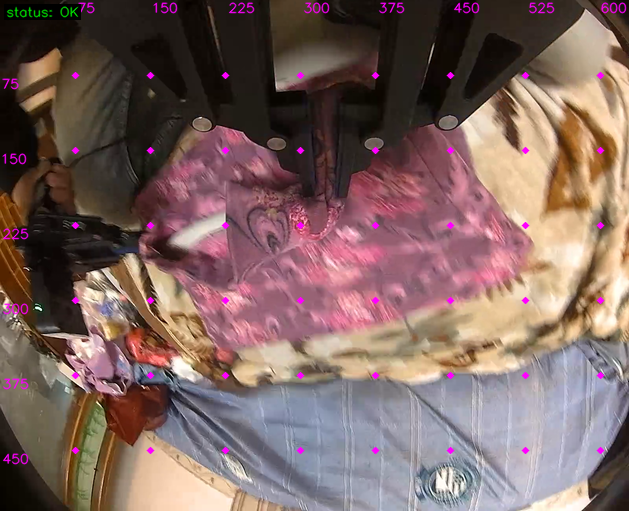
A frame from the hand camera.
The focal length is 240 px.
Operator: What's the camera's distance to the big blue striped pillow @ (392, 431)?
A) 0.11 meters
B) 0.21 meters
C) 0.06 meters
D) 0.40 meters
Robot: D) 0.40 meters
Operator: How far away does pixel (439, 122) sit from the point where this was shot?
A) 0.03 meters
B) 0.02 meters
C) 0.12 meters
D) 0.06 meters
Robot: D) 0.06 meters
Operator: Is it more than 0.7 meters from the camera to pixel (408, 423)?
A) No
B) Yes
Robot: A) No
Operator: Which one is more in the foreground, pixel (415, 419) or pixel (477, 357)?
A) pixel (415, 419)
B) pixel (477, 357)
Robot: B) pixel (477, 357)
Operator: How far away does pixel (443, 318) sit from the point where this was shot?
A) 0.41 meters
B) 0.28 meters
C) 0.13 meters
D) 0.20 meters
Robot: B) 0.28 meters
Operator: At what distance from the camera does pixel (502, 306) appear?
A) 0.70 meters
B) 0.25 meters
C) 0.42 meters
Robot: B) 0.25 meters
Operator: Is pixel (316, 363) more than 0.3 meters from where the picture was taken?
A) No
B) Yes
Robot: B) Yes
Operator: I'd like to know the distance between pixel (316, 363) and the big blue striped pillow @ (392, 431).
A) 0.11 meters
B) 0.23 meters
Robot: B) 0.23 meters
